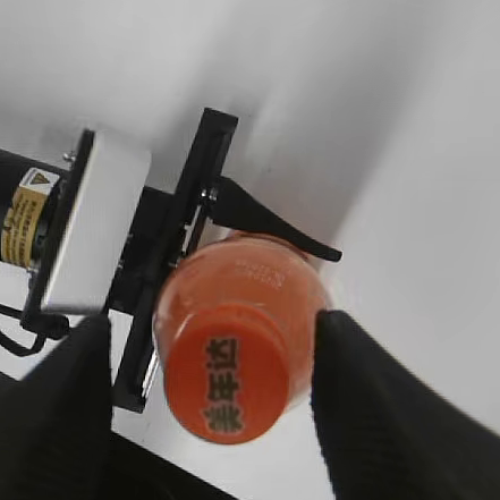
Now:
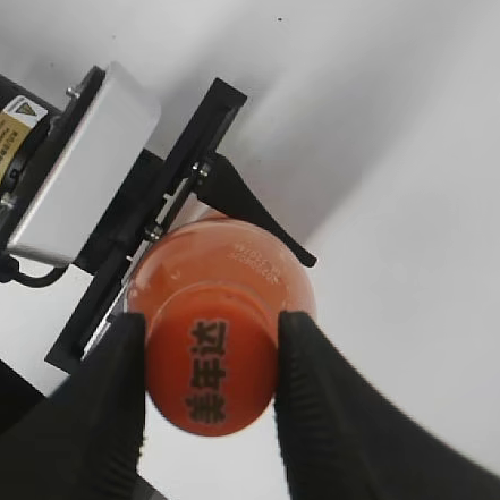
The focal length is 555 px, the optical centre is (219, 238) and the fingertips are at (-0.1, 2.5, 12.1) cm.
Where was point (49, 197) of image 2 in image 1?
[67, 256]
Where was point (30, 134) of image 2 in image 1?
[47, 200]
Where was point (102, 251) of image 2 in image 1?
[134, 291]
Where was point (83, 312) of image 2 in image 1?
[132, 351]
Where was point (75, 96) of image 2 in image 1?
[72, 160]
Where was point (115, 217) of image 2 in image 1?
[136, 257]
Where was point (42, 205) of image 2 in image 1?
[62, 264]
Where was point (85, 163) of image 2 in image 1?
[92, 218]
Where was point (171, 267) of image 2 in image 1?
[185, 293]
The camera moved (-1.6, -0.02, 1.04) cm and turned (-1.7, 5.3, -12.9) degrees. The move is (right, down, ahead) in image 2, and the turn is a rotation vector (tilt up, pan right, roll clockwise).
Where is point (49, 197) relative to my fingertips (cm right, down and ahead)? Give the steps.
Match in image 1: (67, 256)
Lens distortion: small
Corrected for the turn = (67, 256) rotated by (1.7, -5.3, 12.9) degrees = (12, 199)
Disparity in x = 12 - 49 = -37 px
Pixels from centre = 12 - 219 = -207 px
Depth = (focal length * move right - pixels from centre * move ahead) / disparity = (555 * (-1.6) - (-207) * 1.04) / (-37) = (-888 - (-215.28)) / (-37) = -672.72 / (-37) = 18.2 cm
Right of the camera = (x - centre x) * depth / focal length = (49 - 219) * 18.2 / 555 = -5.6 cm
Down from the camera = (y - centre y) * depth / focal length = (197 - 238) * 18.2 / 555 = -1.3 cm
Offset = (right, down, depth) - fingertips = (-5.6, -1.3, 18.2) - (-0.1, 2.5, 12.1) = (-5.5, -3.8, 6.1) cm
Would the fingertips close on that exact spot? no
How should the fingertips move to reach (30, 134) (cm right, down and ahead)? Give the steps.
Match in image 1: (47, 200)
Lens distortion: small
Corrected for the turn = (47, 200) rotated by (1.7, -5.3, 12.9) degrees = (4, 137)
Disparity in x = 4 - 30 = -26 px
Pixels from centre = 4 - 219 = -215 px
Depth = (focal length * move right - pixels from centre * move ahead) / disparity = (555 * (-1.6) - (-215) * 1.04) / (-26) = (-888 - (-223.6)) / (-26) = -664.4 / (-26) = 25.6 cm
Right of the camera = (x - centre x) * depth / focal length = (30 - 219) * 25.6 / 555 = -8.7 cm
Down from the camera = (y - centre y) * depth / focal length = (134 - 238) * 25.6 / 555 = -4.8 cm
Offset = (right, down, depth) - fingertips = (-8.7, -4.8, 25.6) - (-0.1, 2.5, 12.1) = (-8.6, -7.3, 13.5) cm
Would the fingertips close on that exact spot? no
